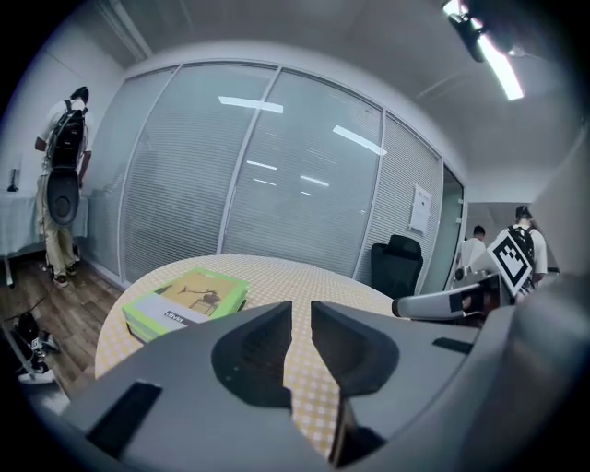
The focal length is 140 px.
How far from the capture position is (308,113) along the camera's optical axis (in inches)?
35.89

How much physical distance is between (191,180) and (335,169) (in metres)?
1.080

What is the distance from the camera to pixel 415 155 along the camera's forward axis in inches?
45.00

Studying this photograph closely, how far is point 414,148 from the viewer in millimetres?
1134

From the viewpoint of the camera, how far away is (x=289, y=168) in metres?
0.944

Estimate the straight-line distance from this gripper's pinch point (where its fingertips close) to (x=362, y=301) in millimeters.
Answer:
529

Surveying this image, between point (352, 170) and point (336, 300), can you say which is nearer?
point (336, 300)

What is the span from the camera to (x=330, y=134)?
962mm

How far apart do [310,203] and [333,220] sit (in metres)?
0.224

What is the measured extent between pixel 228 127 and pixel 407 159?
5.579ft

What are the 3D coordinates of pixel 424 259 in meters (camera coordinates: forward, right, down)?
(1.309, 1.504, 0.295)

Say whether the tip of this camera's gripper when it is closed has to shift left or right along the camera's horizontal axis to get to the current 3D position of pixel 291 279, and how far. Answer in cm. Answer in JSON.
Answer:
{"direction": "left", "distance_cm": 3.7}

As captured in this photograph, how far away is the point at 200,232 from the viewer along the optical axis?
878 millimetres

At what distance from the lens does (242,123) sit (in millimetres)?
839

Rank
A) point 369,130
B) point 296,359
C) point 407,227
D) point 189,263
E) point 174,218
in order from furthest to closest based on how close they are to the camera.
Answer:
1. point 407,227
2. point 369,130
3. point 174,218
4. point 189,263
5. point 296,359

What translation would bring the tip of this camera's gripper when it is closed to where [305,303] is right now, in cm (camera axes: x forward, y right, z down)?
(31.5, 1.6, 17.2)

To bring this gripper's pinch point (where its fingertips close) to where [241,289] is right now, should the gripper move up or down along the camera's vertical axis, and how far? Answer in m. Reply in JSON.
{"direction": "down", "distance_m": 0.078}

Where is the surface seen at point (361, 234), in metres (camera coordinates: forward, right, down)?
(1.102, 0.531, -0.002)

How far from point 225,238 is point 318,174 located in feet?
2.700

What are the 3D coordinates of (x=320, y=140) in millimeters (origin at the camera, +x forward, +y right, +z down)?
(955, 172, -736)

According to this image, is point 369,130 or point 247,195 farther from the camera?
point 369,130

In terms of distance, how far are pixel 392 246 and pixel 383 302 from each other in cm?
64.6

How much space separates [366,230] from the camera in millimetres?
1093

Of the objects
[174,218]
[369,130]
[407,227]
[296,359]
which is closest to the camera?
[296,359]

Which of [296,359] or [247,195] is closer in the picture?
[296,359]

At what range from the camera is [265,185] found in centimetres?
93.1

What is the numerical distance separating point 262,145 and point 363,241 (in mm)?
1096
